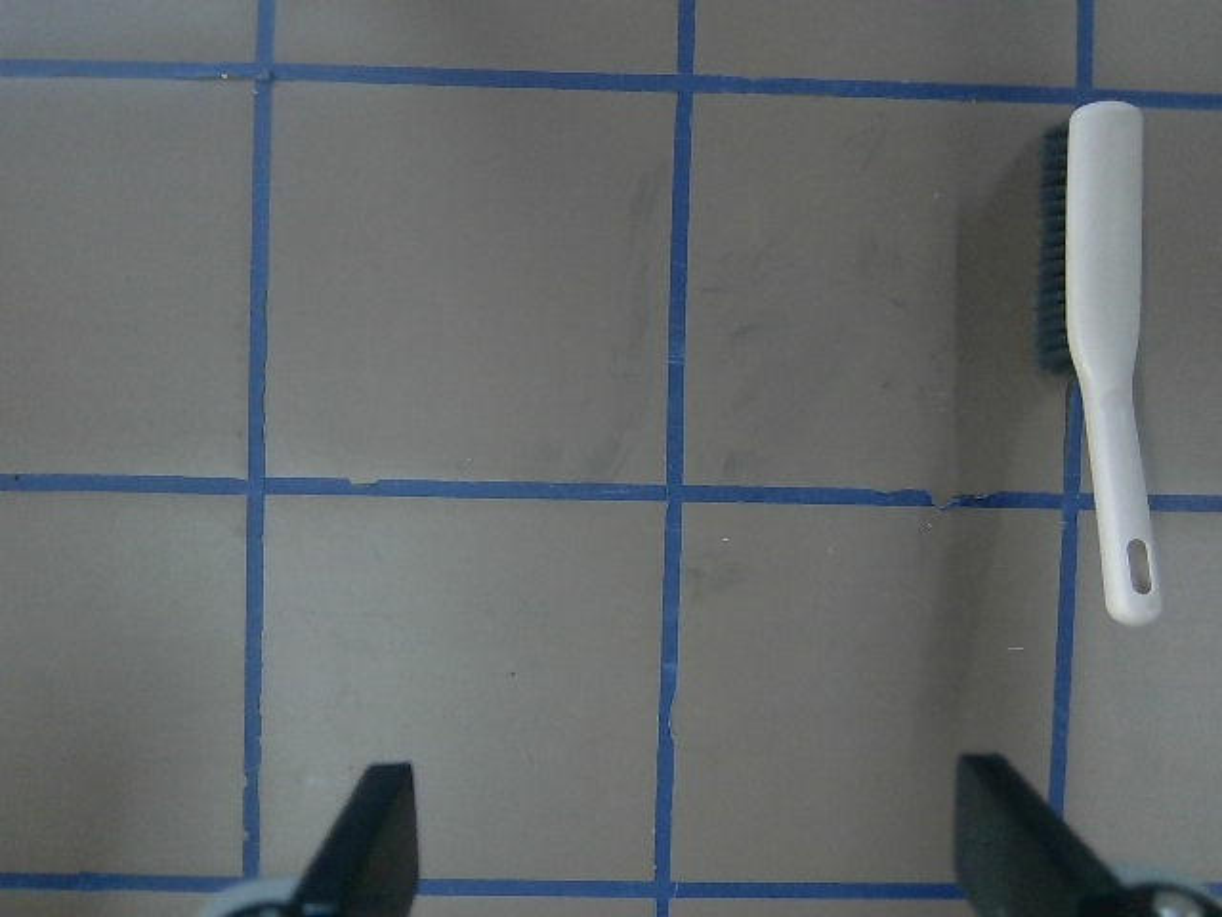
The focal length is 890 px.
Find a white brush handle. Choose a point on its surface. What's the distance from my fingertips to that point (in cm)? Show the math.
Where the fingertips would meet: pixel (681, 781), depth ~ 16.0 cm
White brush handle: pixel (1104, 128), depth ~ 46.3 cm
Forward = object depth - fingertip depth = 46.3 - 16.0 = 30.3 cm
Right of the fingertips ~ 24.5 cm
Down from the fingertips ~ -23.2 cm
Total distance = sqrt(forward**2 + right**2 + down**2) = sqrt(30.3**2 + 24.5**2 + (-23.2)**2) = 45.3 cm
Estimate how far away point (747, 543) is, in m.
0.52
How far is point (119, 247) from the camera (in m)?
0.50
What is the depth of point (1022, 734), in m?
0.53
